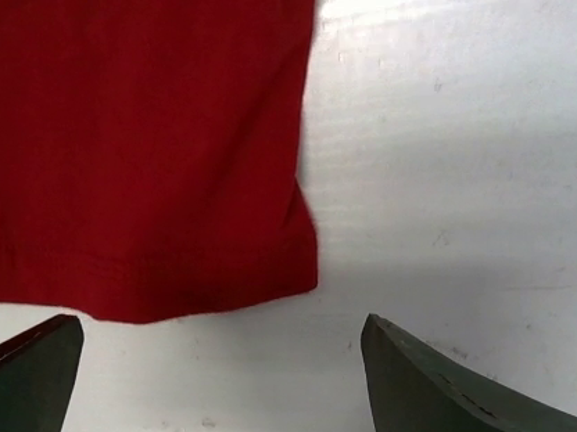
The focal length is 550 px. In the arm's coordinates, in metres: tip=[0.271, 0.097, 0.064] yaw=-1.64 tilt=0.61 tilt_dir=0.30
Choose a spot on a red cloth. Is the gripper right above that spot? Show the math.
Red cloth: at (68, 104)
Spot straight below the gripper: (261, 273)
Error right in the picture ~ -0.070 m
Error up in the picture ~ 0.058 m
Picture right, in the arm's axes = (cos(yaw), sin(yaw)) = (cos(-1.64), sin(-1.64)) = (-0.069, -0.998)
Picture up, in the arm's axes = (-sin(yaw), cos(yaw)) = (0.998, -0.069)
Move = error right * picture right + error up * picture up = -0.070 * (-0.069, -0.998) + 0.058 * (0.998, -0.069) = (0.063, 0.066) m
Target = tip + move = (0.271, 0.097) + (0.063, 0.066) = (0.334, 0.163) m
Distance to move = sqrt(0.063**2 + 0.066**2) = 0.091 m
Lined up (within 0.02 m)? 0.091 >= 0.02, so no
